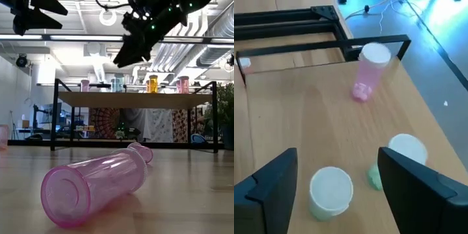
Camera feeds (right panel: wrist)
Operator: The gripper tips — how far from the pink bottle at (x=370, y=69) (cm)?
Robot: It's 11.4 cm.
